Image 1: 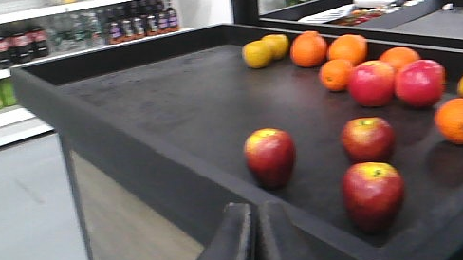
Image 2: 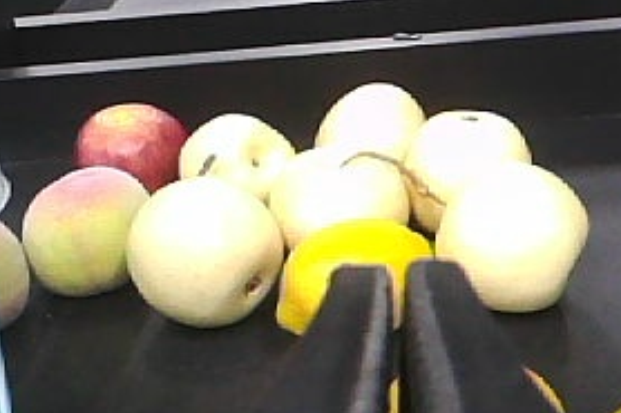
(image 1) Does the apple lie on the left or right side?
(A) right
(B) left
A

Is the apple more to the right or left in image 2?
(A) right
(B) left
B

